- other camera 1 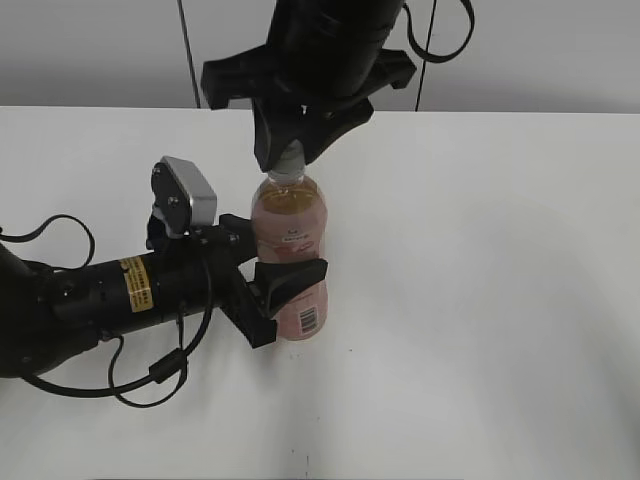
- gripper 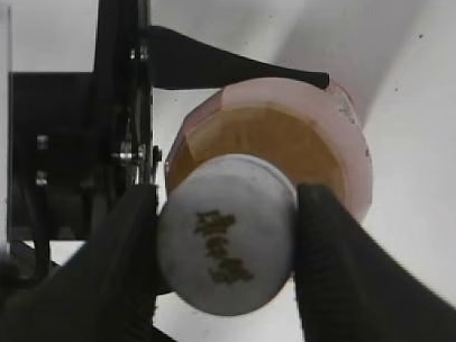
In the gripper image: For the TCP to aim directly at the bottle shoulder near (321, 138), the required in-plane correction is 2.5 cm to the right and 0.5 cm up.
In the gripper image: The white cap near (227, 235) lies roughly 1.6 cm from the fingertips.
